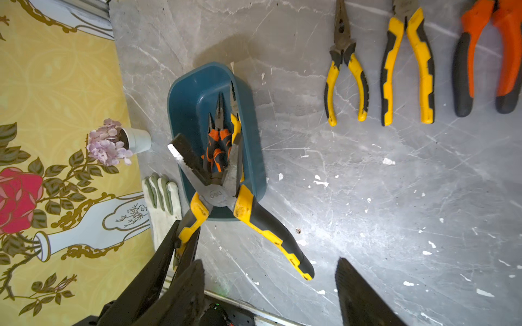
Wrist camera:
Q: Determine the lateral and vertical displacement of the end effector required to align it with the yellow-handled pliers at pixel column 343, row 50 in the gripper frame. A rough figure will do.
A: right by 10cm; up by 11cm
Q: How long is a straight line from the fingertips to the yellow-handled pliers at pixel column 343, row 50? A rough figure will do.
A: ~27cm
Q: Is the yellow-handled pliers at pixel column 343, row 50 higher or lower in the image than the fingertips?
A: higher
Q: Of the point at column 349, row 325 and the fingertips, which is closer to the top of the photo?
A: the fingertips
